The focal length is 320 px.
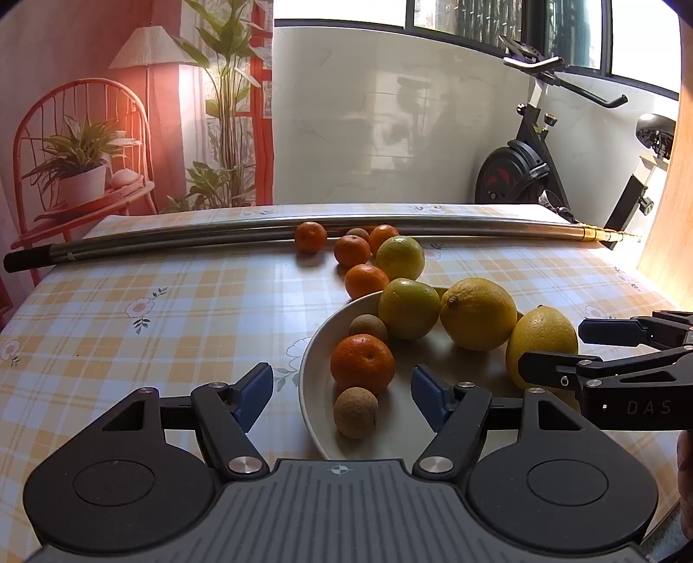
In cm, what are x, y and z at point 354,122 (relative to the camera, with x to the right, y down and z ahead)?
(5.7, -74.6, 128.4)

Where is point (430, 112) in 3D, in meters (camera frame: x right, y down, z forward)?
(0.417, -0.836, 1.299)

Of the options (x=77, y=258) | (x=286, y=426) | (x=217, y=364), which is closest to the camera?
(x=286, y=426)

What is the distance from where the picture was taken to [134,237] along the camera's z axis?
1.116 feet

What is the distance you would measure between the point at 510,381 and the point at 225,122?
1.054 m

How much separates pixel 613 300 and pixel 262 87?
3.804 feet

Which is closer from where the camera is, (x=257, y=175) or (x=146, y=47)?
(x=146, y=47)

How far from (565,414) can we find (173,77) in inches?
40.86

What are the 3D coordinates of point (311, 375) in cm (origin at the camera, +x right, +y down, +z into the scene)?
(-1.8, 4.9, 18.6)

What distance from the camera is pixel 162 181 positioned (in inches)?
32.01

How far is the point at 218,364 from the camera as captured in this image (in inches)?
8.63

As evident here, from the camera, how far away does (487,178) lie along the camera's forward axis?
4.379 ft

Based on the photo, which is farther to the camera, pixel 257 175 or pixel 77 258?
pixel 257 175

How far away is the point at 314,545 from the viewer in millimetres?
40

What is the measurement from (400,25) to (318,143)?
748 mm

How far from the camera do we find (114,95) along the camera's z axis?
56.1 centimetres

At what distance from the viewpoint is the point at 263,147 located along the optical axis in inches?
42.32

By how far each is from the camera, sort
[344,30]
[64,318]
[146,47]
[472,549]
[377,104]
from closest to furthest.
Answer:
[472,549]
[64,318]
[146,47]
[344,30]
[377,104]

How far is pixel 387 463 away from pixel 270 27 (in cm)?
127.0

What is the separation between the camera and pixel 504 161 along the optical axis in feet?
3.903

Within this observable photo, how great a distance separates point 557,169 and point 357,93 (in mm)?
950

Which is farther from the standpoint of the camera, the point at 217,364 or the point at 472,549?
the point at 217,364

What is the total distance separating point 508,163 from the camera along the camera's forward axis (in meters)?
1.164
